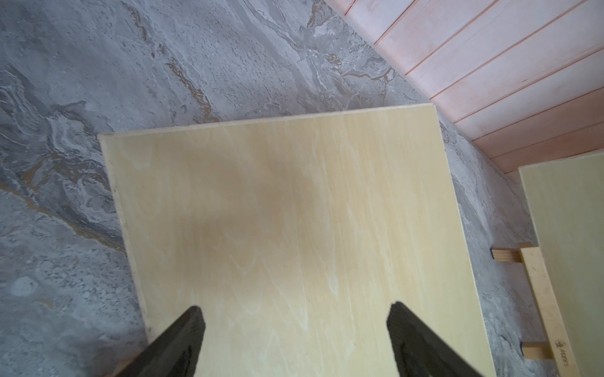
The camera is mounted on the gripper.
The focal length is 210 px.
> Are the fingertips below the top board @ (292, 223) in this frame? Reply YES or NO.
YES
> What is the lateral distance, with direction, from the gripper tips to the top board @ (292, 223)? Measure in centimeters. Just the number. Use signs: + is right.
-0.3
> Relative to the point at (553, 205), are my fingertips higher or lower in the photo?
lower
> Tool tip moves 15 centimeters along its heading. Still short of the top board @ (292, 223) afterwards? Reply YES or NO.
NO
